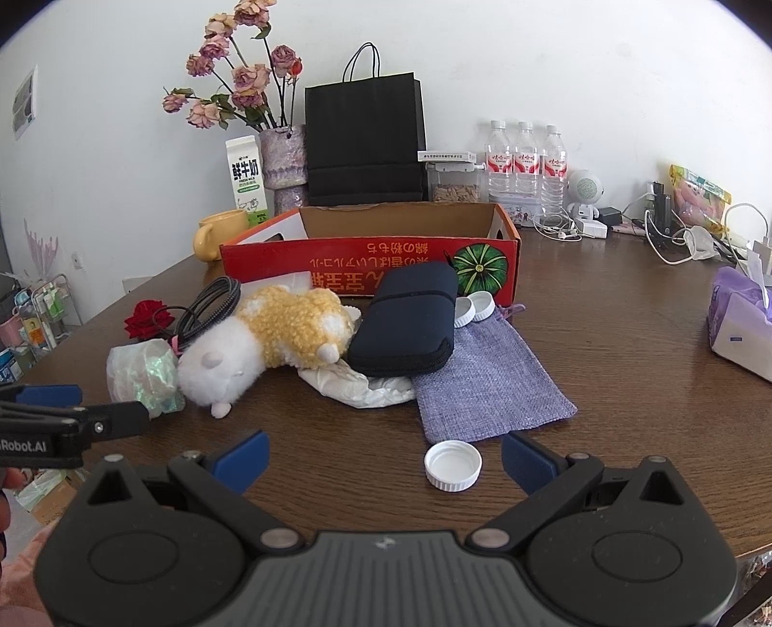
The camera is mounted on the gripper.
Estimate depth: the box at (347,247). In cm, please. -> 34.4 centimetres
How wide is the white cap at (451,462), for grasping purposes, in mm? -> 30 millimetres
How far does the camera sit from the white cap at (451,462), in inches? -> 7.3 inches
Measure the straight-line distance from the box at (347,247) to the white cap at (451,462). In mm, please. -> 239 millimetres
